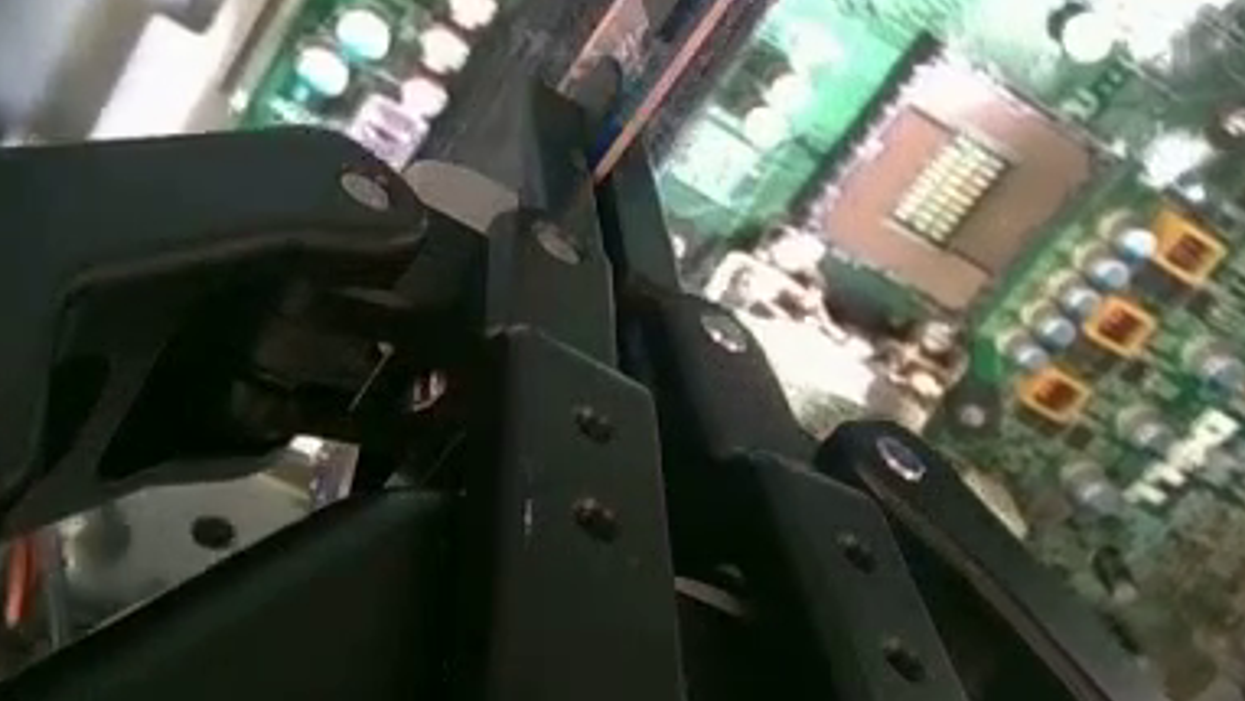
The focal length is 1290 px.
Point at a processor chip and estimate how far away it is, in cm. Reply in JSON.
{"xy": [956, 177], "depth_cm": 23.7}
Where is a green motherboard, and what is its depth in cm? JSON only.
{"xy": [1093, 171], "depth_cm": 23.5}
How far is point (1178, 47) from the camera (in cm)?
22.7
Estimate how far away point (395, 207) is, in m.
0.115
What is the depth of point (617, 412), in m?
0.096
